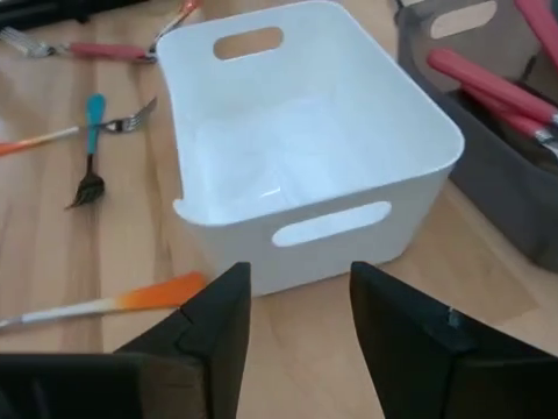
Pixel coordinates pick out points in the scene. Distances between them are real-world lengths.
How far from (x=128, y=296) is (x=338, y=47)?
0.749ft

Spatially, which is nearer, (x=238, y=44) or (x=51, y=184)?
(x=51, y=184)

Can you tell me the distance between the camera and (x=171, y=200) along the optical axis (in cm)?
27.6

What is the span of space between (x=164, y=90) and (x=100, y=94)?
0.067m

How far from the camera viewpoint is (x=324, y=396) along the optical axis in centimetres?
18.3

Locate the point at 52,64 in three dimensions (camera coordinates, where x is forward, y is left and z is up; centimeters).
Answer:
(42.8, 26.5, 17.0)

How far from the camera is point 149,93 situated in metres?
0.371

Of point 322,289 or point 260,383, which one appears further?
point 322,289

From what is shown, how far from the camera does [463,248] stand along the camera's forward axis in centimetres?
23.2

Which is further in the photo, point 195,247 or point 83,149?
point 83,149

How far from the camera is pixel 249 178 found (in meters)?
0.280

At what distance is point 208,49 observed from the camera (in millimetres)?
287

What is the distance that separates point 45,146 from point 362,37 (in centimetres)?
28.3

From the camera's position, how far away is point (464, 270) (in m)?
0.222

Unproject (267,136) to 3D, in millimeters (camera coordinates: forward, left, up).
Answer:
(306, 9, 59)

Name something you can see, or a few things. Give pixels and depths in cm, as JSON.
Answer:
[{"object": "white bin", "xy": [295, 153], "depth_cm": 29.3}]

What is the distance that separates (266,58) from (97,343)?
0.786 ft

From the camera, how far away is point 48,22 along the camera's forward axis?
1.644ft
